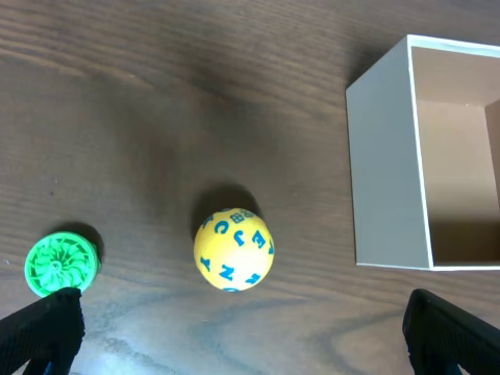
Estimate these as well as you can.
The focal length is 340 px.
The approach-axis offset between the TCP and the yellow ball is 13.9 cm.
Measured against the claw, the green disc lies left.
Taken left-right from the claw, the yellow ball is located 0.4 cm left.
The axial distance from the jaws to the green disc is 13.3 cm.
